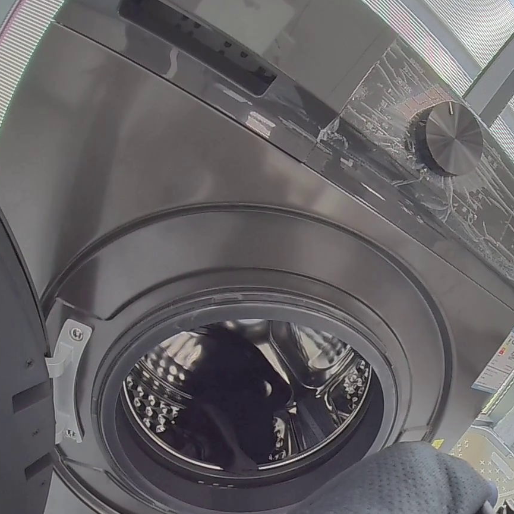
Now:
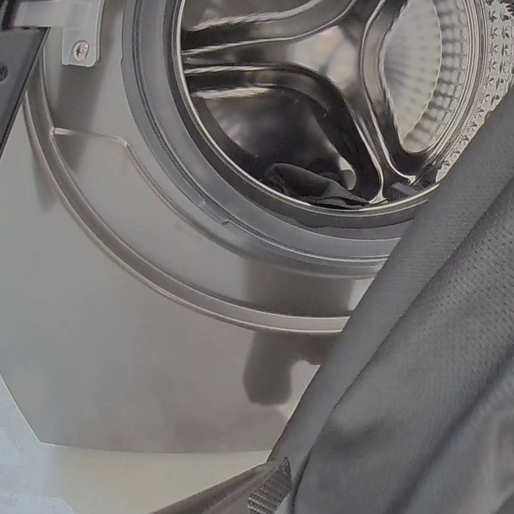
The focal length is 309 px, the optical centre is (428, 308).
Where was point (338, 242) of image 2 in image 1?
[233, 513]
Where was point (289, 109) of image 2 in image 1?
[217, 346]
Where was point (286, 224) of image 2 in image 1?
[201, 507]
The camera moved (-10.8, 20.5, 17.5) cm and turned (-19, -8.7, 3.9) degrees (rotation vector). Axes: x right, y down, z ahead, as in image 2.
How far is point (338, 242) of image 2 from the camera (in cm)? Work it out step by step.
In image 1: (233, 513)
Lens distortion: too large to triangulate
Depth by eye ≈ 23.1 cm
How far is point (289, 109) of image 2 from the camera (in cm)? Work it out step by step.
In image 1: (217, 346)
Lens distortion: too large to triangulate
Depth by eye ≈ 37.2 cm
